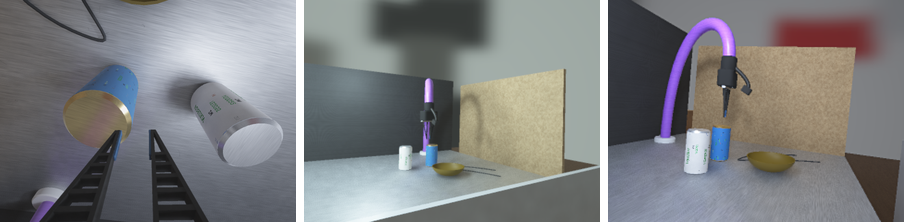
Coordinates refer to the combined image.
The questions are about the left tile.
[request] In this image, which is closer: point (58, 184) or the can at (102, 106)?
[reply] can at (102, 106)
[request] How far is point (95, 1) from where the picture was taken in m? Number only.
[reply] 0.196
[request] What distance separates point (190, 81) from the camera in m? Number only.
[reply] 0.247
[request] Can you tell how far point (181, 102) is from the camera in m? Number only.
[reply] 0.264
